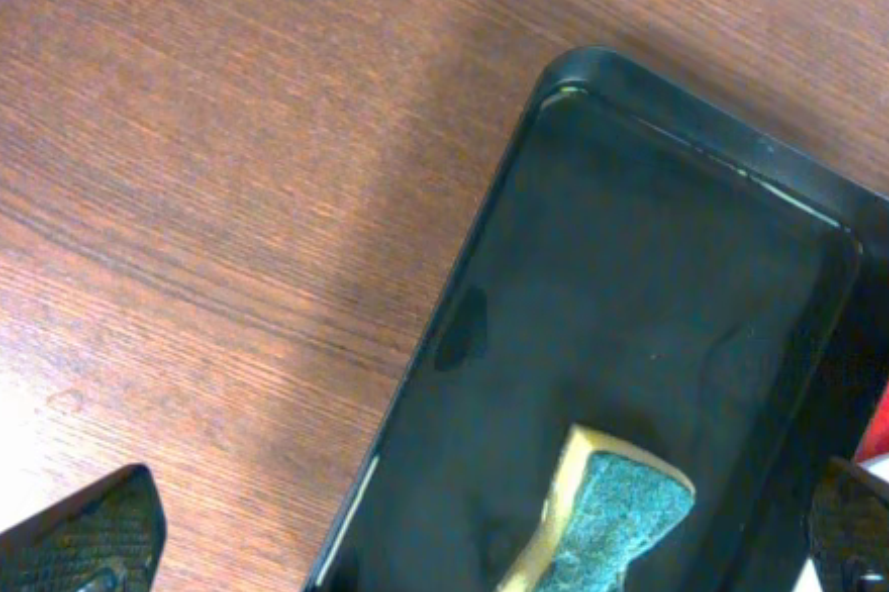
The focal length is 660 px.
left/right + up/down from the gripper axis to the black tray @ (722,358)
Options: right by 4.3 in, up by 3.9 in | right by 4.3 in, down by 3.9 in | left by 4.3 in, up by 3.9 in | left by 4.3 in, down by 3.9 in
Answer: right by 4.3 in, down by 3.9 in
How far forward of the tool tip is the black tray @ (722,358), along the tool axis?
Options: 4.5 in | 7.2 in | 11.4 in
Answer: 7.2 in
